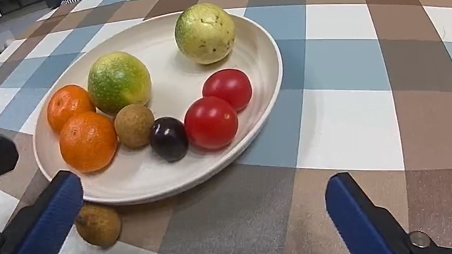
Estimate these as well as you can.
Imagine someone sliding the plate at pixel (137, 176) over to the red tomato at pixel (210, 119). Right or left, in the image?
right
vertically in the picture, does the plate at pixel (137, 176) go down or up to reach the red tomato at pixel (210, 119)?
up
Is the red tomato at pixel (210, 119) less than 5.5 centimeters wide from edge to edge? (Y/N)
Y
